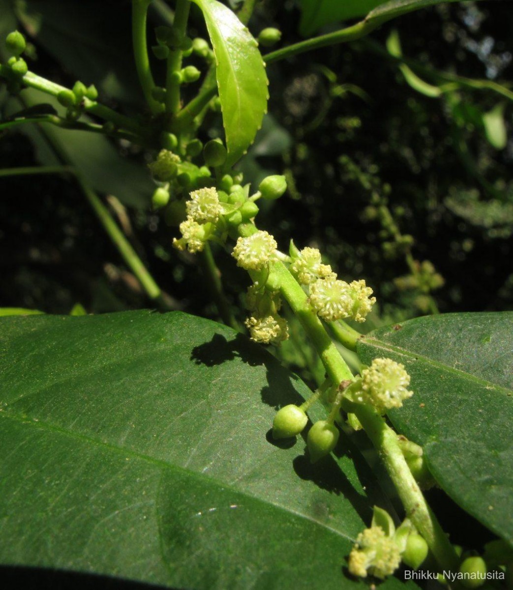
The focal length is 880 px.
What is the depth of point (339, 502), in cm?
10.7
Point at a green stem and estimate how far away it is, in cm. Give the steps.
Position in the image: (370, 422)
Opposite edges: (276, 262), (453, 569)
Size in pixels = √((453 - 276)² + (569 - 262)²) = 354 px
Real size ≈ 4.3 cm
Distance from the camera = focal length × real size / size in pixels = 880 × 4.3 / 354 = 10.7 cm
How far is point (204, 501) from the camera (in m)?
0.104
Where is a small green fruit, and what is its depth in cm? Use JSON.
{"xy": [321, 439], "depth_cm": 10.4}
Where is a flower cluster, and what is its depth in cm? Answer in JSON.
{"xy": [341, 299], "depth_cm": 11.1}
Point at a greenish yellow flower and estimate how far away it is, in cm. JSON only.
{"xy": [384, 385], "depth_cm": 10.4}
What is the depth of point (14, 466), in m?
0.108
